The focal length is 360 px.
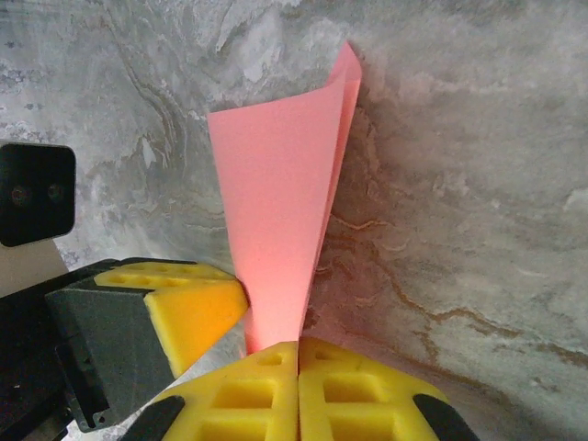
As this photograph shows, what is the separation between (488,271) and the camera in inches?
2.80

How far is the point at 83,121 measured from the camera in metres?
0.352

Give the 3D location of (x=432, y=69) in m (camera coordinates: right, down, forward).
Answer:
(0.027, -0.030, 0.070)

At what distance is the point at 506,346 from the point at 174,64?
162 mm

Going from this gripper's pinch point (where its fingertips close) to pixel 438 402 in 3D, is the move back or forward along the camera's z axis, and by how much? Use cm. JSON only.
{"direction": "back", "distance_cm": 3.3}

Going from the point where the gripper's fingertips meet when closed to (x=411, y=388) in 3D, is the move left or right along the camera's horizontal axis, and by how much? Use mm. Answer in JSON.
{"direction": "right", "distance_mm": 20}

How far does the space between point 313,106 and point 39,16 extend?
450 millimetres

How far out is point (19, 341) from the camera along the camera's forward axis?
13.2cm

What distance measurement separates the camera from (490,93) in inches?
2.48

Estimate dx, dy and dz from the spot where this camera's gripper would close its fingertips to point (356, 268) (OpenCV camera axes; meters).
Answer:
(0.016, -0.022, 0.007)

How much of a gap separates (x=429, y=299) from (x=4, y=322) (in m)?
0.144

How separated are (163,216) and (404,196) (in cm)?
17.9

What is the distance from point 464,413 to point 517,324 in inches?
1.17

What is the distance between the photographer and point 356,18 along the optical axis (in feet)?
0.263

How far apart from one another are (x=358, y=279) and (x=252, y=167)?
0.054m

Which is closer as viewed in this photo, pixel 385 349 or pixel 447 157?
pixel 447 157

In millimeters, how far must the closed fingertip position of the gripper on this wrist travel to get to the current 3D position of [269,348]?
12

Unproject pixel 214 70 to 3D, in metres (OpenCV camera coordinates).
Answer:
(-0.030, -0.056, 0.134)

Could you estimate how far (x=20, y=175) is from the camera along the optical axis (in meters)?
0.147

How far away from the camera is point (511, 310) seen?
0.069 metres

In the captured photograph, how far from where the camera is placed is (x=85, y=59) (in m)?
0.281

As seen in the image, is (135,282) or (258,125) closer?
(258,125)

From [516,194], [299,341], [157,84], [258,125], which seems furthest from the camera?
[157,84]

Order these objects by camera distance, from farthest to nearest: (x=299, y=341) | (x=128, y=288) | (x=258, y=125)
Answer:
(x=128, y=288)
(x=258, y=125)
(x=299, y=341)

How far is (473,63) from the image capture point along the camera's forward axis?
6.4 cm

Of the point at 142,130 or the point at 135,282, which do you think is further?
the point at 142,130

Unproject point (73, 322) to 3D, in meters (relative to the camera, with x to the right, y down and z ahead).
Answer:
(-0.088, 0.040, 0.141)
